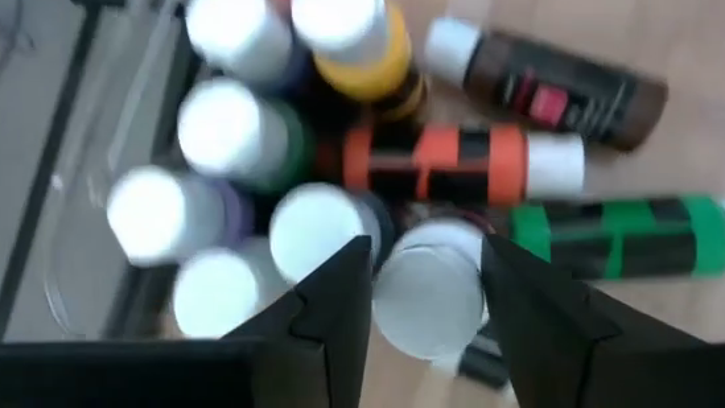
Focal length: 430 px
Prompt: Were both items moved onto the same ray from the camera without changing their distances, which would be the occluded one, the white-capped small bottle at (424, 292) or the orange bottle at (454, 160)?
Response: the orange bottle

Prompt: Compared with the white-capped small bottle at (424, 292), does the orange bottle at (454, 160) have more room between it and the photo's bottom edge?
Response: yes

